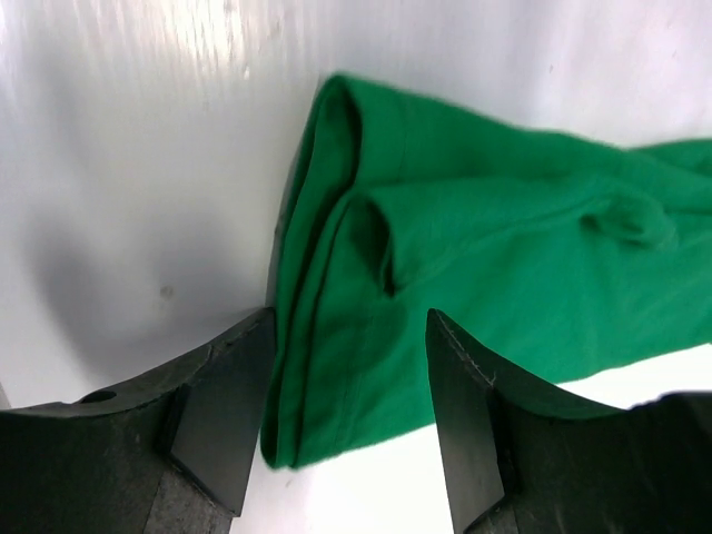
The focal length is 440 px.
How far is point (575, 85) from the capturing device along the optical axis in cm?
18.6

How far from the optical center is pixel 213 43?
0.113 meters

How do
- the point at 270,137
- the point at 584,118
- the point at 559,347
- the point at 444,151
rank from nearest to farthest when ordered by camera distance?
the point at 270,137 → the point at 444,151 → the point at 584,118 → the point at 559,347

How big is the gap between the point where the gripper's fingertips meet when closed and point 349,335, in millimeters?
7

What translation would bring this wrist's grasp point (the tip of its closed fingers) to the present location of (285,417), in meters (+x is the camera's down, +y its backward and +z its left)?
(0.035, -0.003, 0.023)

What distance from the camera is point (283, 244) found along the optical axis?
142 millimetres

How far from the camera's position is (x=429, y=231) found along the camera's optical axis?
142 mm

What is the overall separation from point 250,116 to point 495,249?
10.7cm

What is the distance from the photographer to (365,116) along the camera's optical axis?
0.132m

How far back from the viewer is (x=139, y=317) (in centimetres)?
12.9

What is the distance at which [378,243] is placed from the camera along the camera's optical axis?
14.6 cm

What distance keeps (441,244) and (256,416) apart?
7.9cm

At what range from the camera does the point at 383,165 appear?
140 mm

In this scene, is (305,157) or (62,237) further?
(305,157)

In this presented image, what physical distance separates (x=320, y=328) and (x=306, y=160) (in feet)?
0.181

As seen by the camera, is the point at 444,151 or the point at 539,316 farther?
the point at 539,316

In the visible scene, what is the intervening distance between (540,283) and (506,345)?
33 mm

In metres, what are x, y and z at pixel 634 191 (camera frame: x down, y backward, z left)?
(-0.031, -0.183, -0.114)

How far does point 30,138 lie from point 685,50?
276 mm

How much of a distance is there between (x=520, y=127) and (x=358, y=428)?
0.136m

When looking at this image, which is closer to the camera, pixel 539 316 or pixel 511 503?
pixel 511 503

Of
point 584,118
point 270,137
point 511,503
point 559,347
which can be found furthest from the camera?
point 559,347

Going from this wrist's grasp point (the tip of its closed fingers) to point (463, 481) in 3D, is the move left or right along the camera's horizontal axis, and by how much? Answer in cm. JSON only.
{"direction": "right", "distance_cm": 2.5}

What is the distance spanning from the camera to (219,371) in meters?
0.093

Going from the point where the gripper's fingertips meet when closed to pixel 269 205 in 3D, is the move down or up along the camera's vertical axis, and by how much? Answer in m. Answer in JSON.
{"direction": "up", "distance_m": 0.037}

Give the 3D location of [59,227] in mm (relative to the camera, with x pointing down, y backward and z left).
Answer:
(-10, -111, 78)

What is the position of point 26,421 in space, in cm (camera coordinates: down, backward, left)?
(1.5, -4.2, 3.3)
